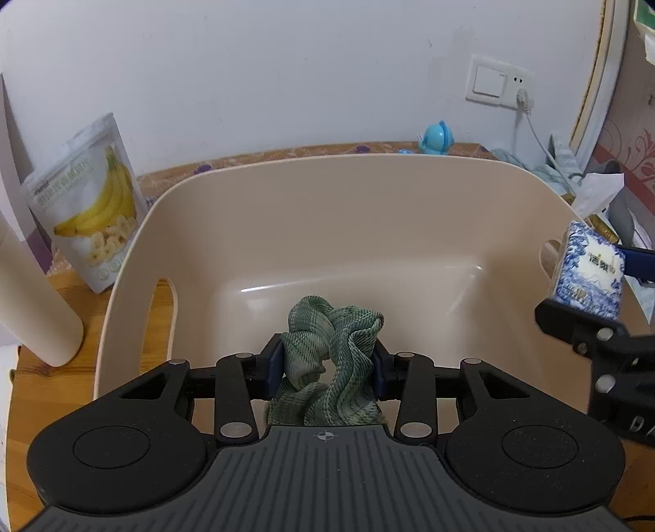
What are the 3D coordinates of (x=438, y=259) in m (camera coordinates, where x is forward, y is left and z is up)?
(0.281, -0.108, 0.008)

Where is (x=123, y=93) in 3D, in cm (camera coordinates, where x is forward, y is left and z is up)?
(31.5, 29.4, 25.3)

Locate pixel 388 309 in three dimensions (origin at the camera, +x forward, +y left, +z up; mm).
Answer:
(255, -53, -35)

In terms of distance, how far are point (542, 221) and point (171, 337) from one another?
11.51 inches

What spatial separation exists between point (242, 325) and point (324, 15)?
1.330ft

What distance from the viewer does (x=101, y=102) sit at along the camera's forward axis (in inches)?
12.19

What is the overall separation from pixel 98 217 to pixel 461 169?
33.1 centimetres

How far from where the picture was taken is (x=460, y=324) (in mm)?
245

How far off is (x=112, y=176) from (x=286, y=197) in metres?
0.193

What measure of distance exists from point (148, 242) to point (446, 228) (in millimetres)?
234

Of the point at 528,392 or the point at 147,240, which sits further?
the point at 147,240

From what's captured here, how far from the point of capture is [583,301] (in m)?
0.109

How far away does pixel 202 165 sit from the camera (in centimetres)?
42.9

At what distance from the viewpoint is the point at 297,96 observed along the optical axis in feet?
1.317

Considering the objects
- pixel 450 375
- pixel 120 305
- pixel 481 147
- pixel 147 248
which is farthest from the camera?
pixel 481 147

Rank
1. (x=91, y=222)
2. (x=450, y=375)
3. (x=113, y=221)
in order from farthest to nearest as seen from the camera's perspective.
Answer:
(x=113, y=221) → (x=91, y=222) → (x=450, y=375)

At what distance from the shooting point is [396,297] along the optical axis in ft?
0.862

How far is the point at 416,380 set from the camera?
0.277 feet

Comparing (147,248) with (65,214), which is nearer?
(147,248)

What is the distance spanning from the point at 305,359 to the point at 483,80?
0.554m

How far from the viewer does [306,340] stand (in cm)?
13.5

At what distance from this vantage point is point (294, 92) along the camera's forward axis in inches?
15.57
